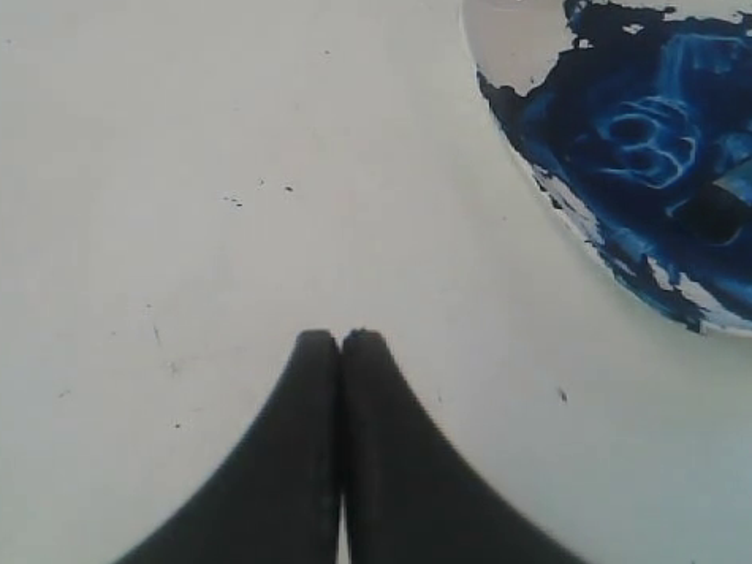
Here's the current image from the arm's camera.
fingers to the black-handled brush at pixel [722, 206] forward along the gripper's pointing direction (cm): 19.2
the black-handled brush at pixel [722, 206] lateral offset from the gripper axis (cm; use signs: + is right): 15.8
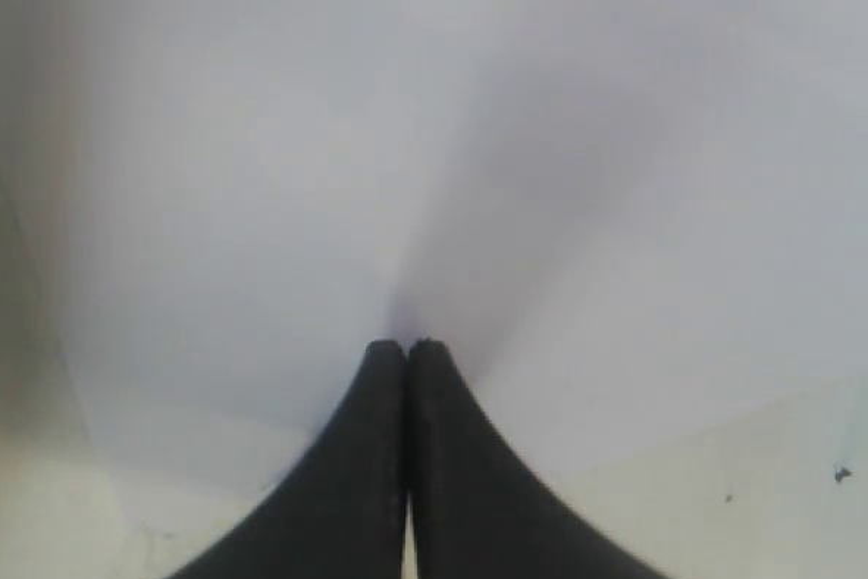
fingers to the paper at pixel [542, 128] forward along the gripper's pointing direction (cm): 2.1
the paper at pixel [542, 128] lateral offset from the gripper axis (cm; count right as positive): 2.4
